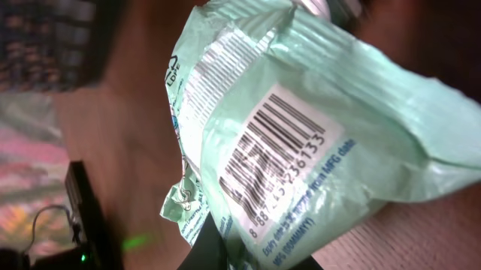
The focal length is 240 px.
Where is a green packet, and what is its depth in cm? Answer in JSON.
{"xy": [325, 135], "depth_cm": 6.4}
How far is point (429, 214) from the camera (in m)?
0.121
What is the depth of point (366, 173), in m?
0.061
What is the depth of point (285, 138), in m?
0.067
